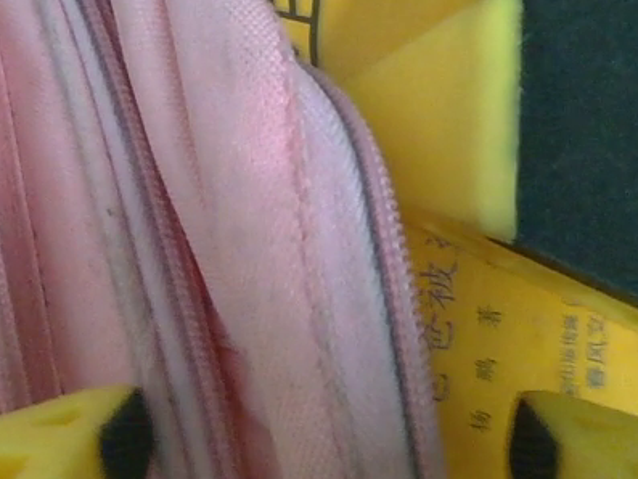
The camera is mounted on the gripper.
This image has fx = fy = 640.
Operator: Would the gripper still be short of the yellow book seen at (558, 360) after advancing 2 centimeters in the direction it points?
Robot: No
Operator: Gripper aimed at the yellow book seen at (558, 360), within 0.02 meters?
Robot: No
